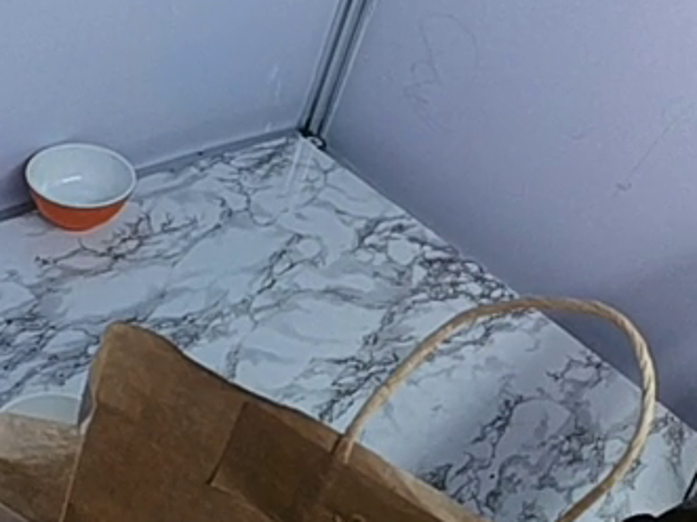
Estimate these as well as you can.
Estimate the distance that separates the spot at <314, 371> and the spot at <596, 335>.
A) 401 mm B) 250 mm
A)
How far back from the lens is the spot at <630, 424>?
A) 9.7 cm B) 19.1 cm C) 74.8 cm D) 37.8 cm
C)
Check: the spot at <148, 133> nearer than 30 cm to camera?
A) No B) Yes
A)
